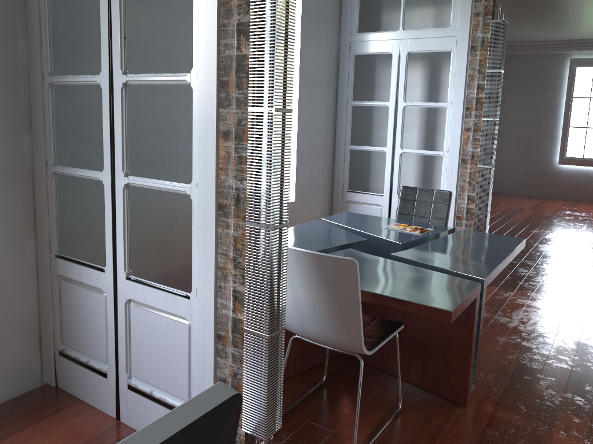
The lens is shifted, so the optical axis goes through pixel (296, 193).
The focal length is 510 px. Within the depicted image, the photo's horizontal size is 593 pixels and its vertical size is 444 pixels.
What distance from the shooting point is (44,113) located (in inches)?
98.7

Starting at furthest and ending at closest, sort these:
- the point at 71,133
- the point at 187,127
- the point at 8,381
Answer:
the point at 8,381
the point at 71,133
the point at 187,127

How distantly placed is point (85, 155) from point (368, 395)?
189cm

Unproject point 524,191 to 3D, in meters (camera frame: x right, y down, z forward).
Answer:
(4.60, -0.04, 10.35)

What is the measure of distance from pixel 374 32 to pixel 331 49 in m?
0.43

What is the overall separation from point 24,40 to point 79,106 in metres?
0.50

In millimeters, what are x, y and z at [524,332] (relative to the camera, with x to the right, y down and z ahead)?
(1615, 985, 3635)

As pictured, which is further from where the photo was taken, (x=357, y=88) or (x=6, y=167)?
(x=357, y=88)

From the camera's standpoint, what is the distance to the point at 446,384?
8.93 feet

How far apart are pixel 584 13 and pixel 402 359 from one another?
6.44 m

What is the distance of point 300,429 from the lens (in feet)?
7.96

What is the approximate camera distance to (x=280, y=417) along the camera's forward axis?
1.94 meters

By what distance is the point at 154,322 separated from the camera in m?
2.24

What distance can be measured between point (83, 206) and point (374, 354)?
183 centimetres

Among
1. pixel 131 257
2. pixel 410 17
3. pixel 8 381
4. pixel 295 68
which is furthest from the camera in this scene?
pixel 410 17

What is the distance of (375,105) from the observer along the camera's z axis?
4894mm

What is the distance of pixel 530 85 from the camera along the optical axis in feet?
33.1

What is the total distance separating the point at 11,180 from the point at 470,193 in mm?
3512

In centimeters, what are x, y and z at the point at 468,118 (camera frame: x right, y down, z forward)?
(148, -65, 441)

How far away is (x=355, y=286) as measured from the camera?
205 cm

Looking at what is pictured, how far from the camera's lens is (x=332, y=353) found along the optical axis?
3.12 meters

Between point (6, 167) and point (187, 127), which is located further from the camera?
point (6, 167)

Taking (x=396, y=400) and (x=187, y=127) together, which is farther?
(x=396, y=400)
